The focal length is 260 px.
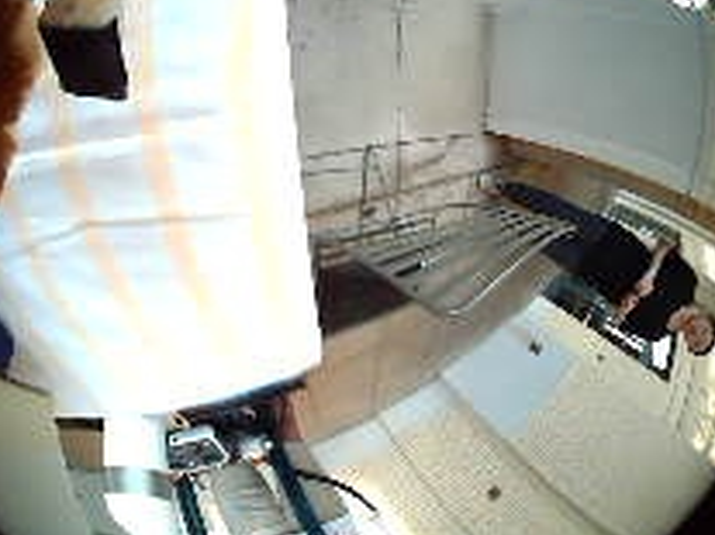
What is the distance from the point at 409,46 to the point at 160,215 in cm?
116.9

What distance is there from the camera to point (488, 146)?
1414 mm

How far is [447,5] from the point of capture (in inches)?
30.20

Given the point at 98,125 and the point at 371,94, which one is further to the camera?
the point at 371,94

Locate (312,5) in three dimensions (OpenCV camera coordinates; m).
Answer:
(-0.137, -0.873, 0.569)

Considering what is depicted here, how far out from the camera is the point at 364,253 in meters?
0.451

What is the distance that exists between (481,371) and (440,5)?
11.856 ft

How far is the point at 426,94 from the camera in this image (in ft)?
3.271

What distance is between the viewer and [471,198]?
1.584 m

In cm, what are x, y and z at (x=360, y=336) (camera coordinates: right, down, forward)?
(2.5, 44.3, 170.4)

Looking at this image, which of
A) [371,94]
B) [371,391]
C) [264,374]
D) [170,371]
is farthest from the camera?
[371,391]

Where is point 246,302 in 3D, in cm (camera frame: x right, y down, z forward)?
(-9.7, 3.4, 22.5)

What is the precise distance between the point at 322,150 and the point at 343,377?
5.272 ft

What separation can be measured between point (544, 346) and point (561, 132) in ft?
10.445

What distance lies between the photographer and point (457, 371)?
3.179m

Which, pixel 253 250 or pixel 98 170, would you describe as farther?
pixel 253 250

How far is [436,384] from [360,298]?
283.0 cm

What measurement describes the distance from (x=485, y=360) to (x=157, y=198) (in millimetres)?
3776

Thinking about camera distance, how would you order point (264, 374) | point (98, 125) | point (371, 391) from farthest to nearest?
1. point (371, 391)
2. point (264, 374)
3. point (98, 125)

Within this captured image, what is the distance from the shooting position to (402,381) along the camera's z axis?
8.281ft

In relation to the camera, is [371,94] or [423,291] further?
[371,94]

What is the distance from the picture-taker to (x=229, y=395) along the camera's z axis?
292 mm

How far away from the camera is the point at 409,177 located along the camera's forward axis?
1.218 metres
